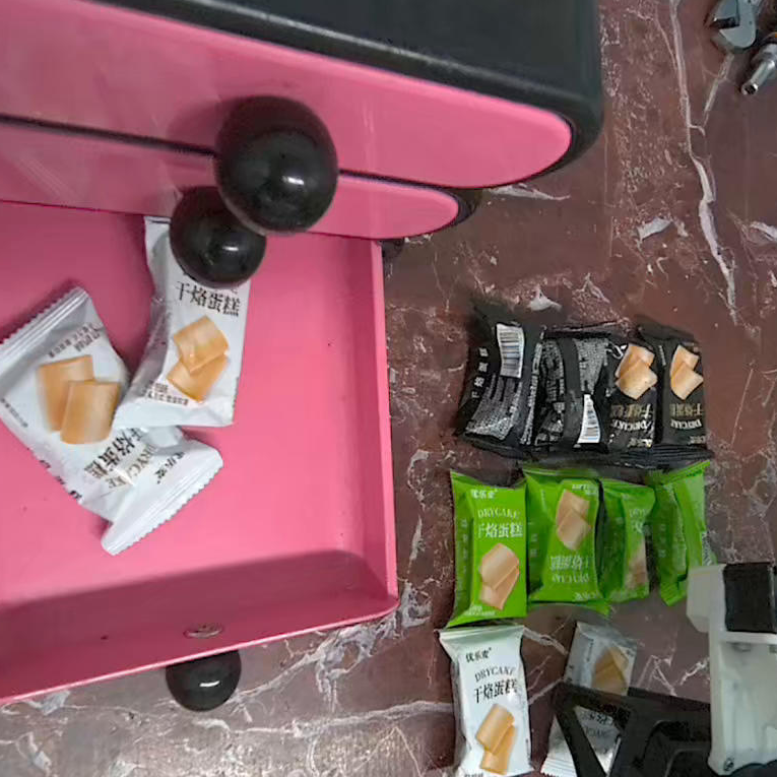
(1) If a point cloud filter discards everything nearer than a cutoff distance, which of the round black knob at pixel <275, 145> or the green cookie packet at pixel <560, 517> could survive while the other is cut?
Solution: the green cookie packet
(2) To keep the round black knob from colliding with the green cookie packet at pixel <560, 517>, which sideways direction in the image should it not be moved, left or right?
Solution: right
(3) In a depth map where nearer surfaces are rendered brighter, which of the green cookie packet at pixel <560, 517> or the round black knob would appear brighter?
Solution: the round black knob
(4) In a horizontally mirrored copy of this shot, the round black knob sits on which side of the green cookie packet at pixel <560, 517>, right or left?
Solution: right
